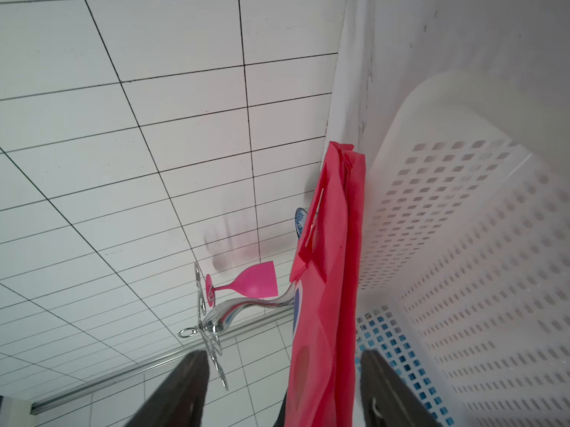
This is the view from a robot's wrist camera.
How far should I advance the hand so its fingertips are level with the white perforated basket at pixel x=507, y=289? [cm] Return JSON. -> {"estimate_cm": 11.4}
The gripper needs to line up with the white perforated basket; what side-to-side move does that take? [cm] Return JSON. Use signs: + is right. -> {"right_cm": 19.7}
